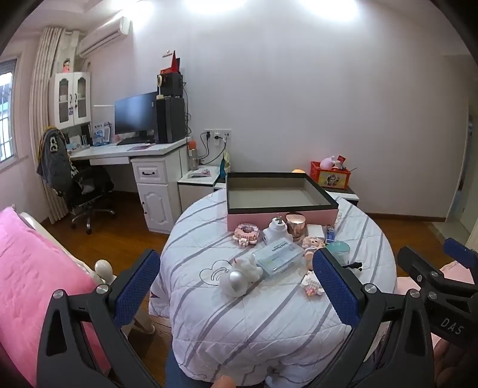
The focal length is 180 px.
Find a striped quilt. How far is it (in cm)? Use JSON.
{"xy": [239, 313], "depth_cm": 23.4}
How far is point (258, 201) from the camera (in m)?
0.549
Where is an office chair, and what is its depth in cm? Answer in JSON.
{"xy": [86, 191], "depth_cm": 132.9}
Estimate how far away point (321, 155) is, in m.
1.532
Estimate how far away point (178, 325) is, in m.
0.252
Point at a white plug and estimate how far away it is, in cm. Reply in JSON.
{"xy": [276, 231], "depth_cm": 36.5}
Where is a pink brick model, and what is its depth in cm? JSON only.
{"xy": [245, 234], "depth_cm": 37.7}
